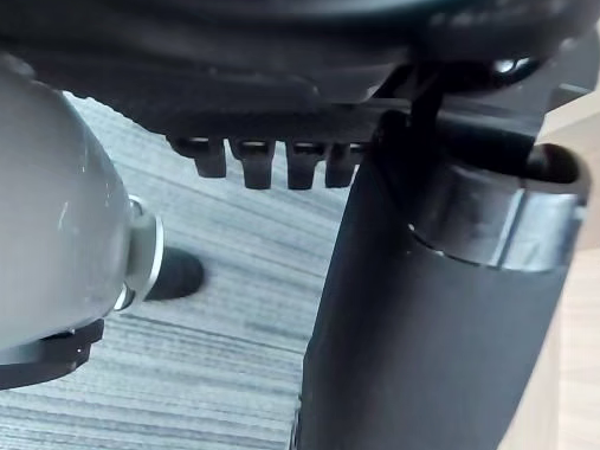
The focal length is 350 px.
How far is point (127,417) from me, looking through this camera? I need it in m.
0.431 meters.
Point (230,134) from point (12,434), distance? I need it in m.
0.492 meters.
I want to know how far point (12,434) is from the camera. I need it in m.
0.388 meters.
